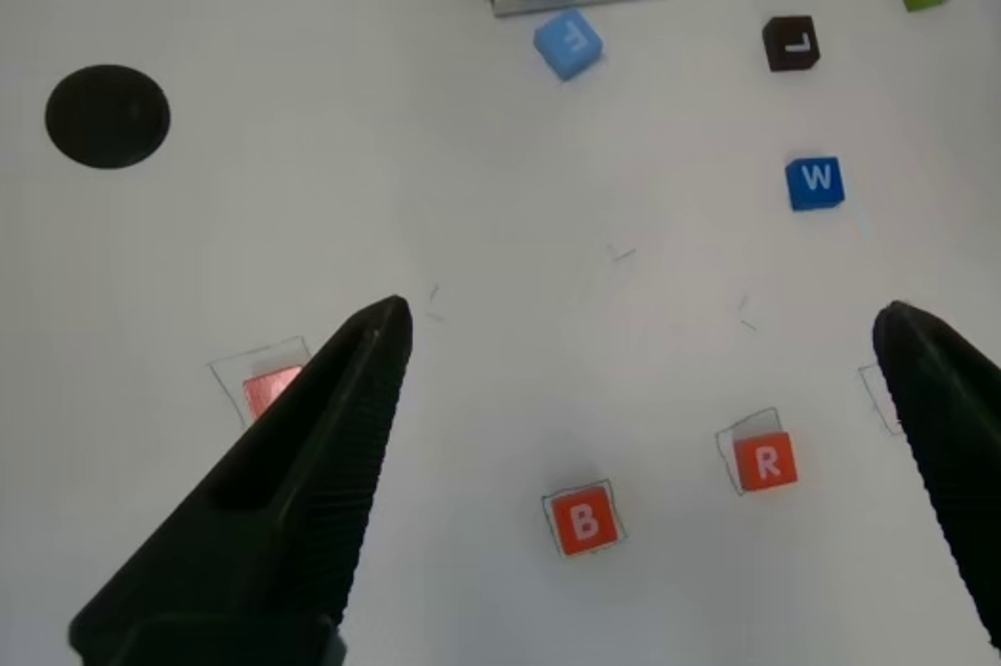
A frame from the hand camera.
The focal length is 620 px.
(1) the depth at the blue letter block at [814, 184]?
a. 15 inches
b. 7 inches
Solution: a.
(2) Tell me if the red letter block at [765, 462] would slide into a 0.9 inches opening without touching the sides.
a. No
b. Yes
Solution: a.
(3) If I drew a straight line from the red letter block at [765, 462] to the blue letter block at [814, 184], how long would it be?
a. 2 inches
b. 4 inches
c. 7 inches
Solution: c.
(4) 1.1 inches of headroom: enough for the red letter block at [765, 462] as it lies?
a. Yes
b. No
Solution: a.
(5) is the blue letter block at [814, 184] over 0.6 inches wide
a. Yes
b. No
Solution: a.
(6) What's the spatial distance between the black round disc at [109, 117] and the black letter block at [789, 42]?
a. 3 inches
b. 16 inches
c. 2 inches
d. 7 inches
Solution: b.
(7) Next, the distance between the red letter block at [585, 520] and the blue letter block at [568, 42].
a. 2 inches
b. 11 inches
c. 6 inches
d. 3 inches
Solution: b.
